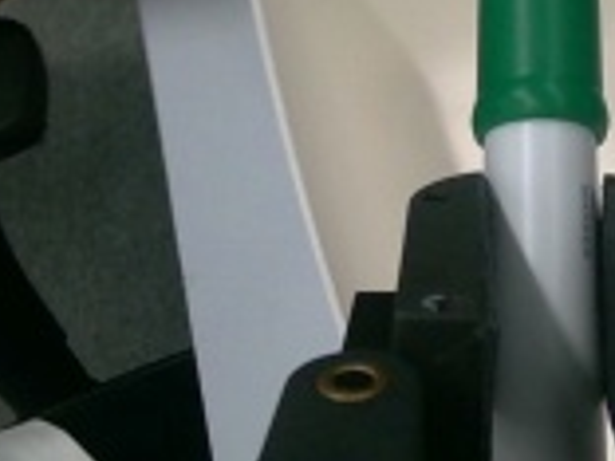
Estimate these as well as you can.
Tell me the distance from the viewpoint to the spot at (281, 313). (in cm) Just the number. -> 35.7
Tell me the distance from the viewpoint to the spot at (451, 96). (in cm) Just the number. -> 37.1
Tell me the distance from the viewpoint to the spot at (1, 49). (in cm) Just the number. -> 44.3
Tell me the distance from the viewpoint to the spot at (384, 147). (in cm) Just the number. -> 34.2
Tell me the distance from the viewpoint to the spot at (5, 336). (in cm) Just the number. -> 58.4
Tell me the distance from the viewpoint to the spot at (25, 5). (in cm) Just the number. -> 163.3
